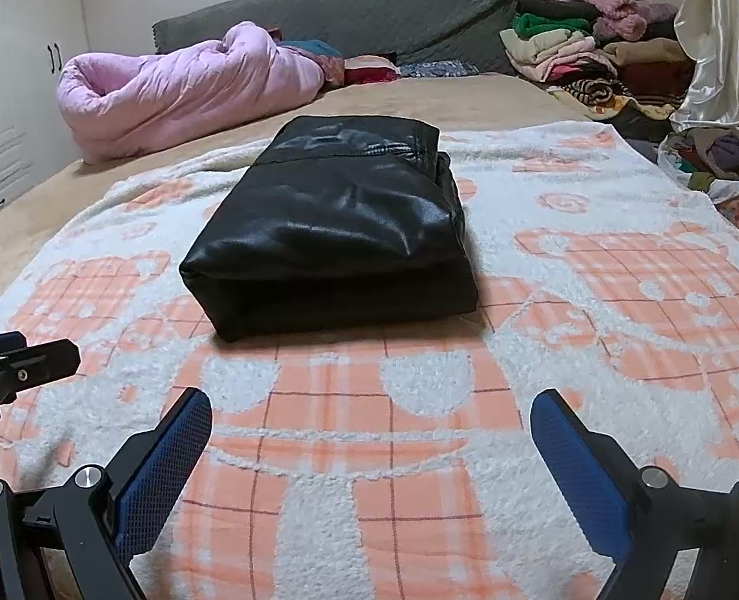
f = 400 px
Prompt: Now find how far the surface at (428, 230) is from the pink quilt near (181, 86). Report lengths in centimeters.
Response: I'd say 106.3 cm.

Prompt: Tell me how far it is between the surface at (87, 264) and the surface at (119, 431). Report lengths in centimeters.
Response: Roughly 33.3 cm in a straight line.

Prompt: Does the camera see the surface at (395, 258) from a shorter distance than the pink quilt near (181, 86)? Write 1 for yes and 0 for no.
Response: 1

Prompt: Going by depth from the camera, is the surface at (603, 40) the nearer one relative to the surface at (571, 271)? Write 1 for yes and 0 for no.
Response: 0

